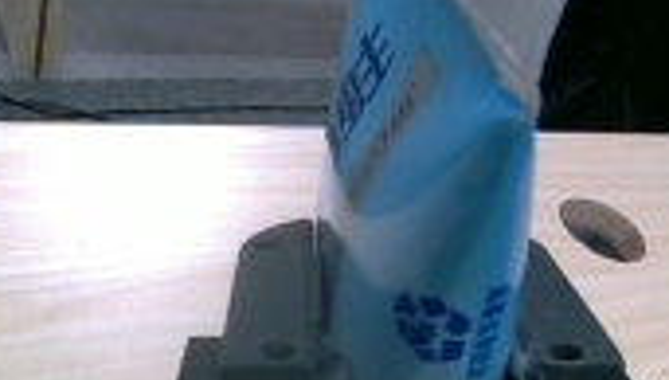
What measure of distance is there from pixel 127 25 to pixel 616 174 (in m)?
1.45

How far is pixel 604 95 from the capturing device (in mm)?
1630

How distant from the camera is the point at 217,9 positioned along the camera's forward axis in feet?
6.35

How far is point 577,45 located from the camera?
1541 mm

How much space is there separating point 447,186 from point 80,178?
308 millimetres

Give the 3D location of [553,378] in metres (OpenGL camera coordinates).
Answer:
(0.020, -0.017, -0.078)

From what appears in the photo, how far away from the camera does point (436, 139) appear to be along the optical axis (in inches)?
2.85

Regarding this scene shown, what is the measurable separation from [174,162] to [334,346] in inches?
12.20

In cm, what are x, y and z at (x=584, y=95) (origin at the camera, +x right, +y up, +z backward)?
(46.8, 17.4, -162.2)

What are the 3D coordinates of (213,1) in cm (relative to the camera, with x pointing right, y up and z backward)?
(-27.6, 42.3, -194.0)

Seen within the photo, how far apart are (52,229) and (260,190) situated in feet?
0.32

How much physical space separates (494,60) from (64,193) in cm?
30.3

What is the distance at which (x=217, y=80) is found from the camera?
1.77 meters

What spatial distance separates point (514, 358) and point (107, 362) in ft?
0.75

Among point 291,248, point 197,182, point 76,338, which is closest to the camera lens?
point 291,248

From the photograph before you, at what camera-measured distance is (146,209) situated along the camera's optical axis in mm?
355

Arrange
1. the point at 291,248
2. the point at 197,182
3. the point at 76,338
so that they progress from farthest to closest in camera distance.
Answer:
the point at 197,182 > the point at 76,338 > the point at 291,248

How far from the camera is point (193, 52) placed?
1.83 meters

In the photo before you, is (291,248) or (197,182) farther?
(197,182)

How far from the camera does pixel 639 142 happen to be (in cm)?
55.0

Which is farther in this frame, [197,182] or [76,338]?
[197,182]

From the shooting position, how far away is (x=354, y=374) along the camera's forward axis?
0.265 ft
